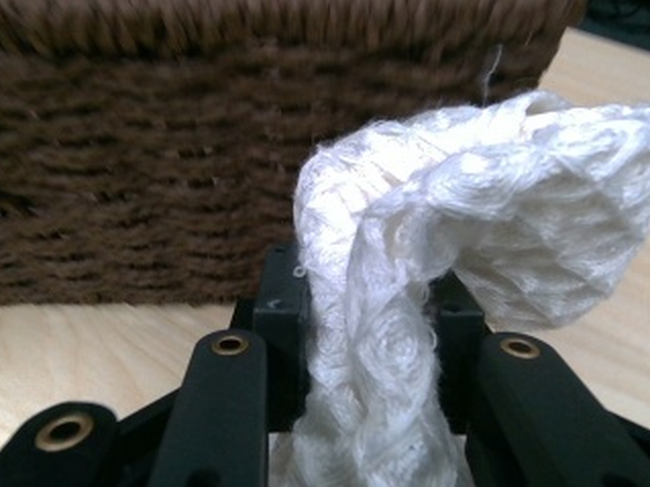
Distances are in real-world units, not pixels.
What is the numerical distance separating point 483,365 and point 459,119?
0.147 feet

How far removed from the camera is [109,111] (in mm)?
97

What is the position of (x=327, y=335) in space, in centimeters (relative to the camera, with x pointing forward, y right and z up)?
(8.2, 0.0, -1.7)

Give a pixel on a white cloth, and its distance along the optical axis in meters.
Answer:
(390, 322), 0.074 meters

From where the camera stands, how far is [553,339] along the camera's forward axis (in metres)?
0.177

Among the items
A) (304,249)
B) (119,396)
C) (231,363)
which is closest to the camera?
(231,363)

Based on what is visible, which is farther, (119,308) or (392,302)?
(119,308)

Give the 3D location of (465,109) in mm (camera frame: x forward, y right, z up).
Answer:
(84, 26, 25)

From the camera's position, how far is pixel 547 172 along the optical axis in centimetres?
7.2

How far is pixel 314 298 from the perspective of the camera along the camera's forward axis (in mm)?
85

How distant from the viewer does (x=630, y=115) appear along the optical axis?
0.258ft

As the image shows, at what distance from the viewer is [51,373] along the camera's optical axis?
0.157 meters

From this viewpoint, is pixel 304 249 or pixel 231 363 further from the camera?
pixel 304 249

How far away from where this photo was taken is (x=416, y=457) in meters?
0.072

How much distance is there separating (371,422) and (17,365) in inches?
5.86

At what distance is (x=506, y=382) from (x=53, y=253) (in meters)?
0.141

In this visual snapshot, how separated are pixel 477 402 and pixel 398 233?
0.030m

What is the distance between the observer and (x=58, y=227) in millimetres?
133
